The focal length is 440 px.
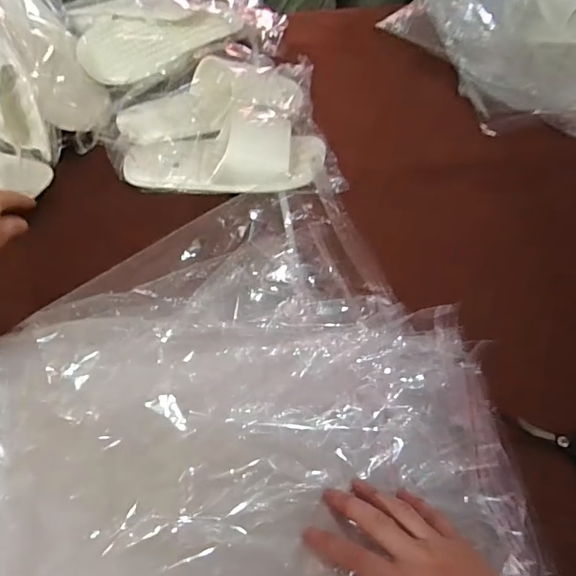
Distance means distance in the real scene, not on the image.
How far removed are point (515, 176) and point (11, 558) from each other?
74.0cm

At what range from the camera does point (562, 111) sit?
0.659m

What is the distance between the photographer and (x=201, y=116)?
2.061 feet

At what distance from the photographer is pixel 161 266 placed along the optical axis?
41.1cm

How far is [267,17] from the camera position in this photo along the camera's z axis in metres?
0.798

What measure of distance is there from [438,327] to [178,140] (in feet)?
1.305

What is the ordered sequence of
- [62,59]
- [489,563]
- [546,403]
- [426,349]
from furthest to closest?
1. [62,59]
2. [546,403]
3. [426,349]
4. [489,563]

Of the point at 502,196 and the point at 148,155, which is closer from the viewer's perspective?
the point at 148,155

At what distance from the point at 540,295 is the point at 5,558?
643mm

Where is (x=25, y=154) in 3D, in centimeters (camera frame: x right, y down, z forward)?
(-33.1, -15.9, 58.7)

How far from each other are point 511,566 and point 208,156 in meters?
0.543

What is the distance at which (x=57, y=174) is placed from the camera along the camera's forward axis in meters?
0.560

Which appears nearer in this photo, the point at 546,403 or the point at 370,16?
the point at 546,403

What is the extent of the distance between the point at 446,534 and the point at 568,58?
2.041 ft

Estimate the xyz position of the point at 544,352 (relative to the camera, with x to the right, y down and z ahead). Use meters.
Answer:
(0.322, 0.087, 0.552)

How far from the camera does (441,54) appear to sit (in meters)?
0.736

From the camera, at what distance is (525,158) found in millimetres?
669

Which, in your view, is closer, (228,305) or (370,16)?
(228,305)

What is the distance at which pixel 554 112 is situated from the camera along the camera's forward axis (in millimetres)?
663

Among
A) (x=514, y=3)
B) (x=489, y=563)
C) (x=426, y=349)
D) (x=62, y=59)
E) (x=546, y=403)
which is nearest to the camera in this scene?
(x=489, y=563)

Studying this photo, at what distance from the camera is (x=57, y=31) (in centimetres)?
66.0

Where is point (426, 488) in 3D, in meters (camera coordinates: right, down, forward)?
(0.122, 0.178, 0.364)

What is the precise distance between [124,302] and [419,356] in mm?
279
